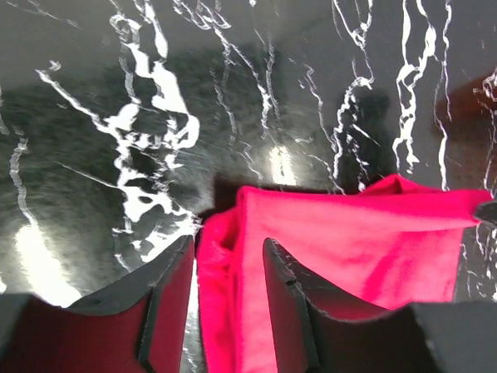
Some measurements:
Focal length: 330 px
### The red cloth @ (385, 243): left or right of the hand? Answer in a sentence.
In the photo, the red cloth @ (385, 243) is found to the right of the gripper.

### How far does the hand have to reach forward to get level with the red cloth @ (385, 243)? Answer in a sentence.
The forward distance from the fingertips along the approach axis to the red cloth @ (385, 243) is 0.057m.

